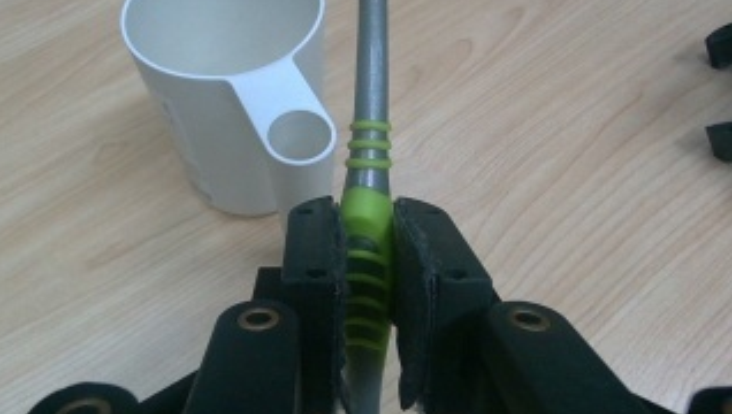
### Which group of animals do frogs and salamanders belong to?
Frogs and salamanders are amphibians.

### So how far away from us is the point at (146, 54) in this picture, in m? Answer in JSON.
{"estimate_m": 0.190}

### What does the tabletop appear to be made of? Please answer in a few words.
Light wood or wood-effect laminate.

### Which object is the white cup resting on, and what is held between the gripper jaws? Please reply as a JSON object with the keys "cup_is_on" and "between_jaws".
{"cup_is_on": "wooden-looking table", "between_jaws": "grey and green toothbrush"}

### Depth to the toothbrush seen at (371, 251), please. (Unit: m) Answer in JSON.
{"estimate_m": 0.099}

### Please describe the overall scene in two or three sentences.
Two black gripper jaws hold a slender grey and green object, which appears to be a toothbrush, upright in the centre of the view. Behind it stands a white cup with a small round side holder, on a surface with a pale wood grain. Parts of two dark objects are visible at the right edge.

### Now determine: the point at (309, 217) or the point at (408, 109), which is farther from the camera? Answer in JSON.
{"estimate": "point at (408, 109)"}

